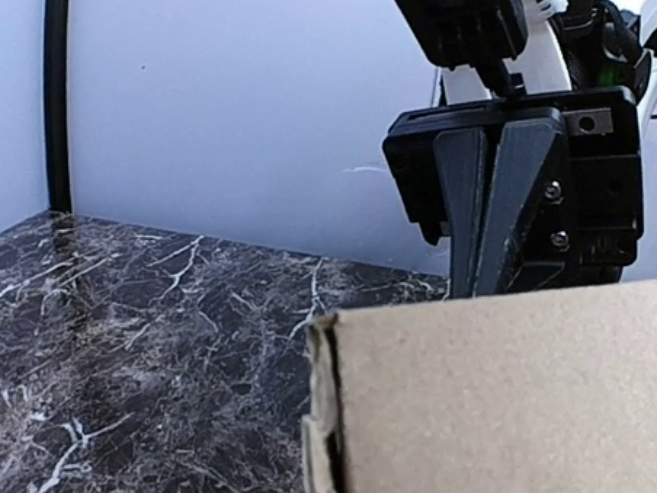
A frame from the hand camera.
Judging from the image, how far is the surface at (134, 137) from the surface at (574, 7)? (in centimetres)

Close to 69.0cm.

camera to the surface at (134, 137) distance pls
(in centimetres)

I'd say 73.8cm.

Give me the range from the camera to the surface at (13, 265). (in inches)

I'd say 21.4in.

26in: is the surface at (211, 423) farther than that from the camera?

no

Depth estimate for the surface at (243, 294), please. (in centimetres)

Somewhere near 54.1cm.

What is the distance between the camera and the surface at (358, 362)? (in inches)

That's 2.4in.

